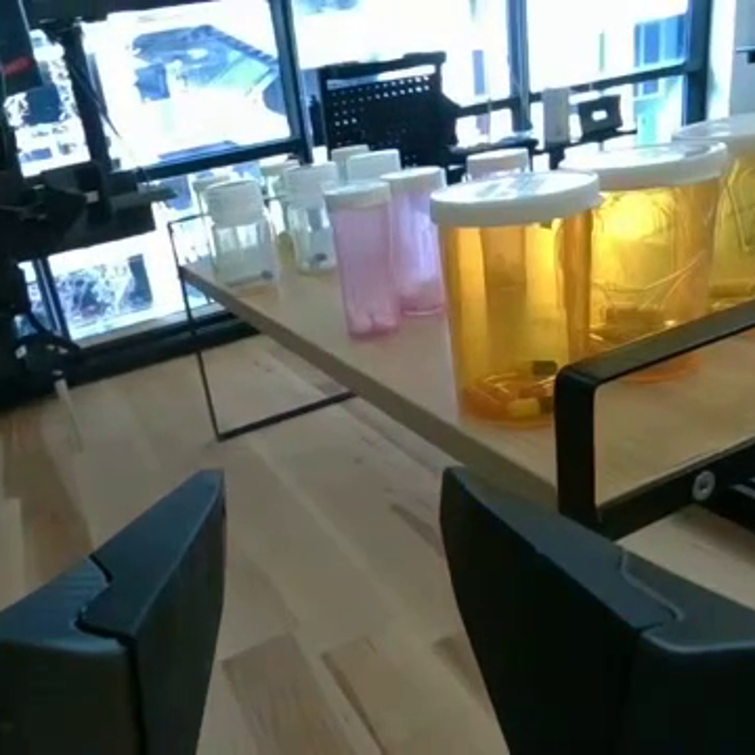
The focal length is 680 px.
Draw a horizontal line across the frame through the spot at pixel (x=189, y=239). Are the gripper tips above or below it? In the frame, the gripper tips are below the spot at pixel (x=189, y=239).
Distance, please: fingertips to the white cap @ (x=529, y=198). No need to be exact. Close to 11cm.
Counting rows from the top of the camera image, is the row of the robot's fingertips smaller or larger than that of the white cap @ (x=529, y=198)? The row number is larger for the robot's fingertips.
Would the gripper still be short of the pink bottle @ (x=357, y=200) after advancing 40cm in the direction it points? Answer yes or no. no
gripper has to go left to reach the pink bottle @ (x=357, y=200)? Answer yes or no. no
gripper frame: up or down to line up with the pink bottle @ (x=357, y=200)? Shift up.
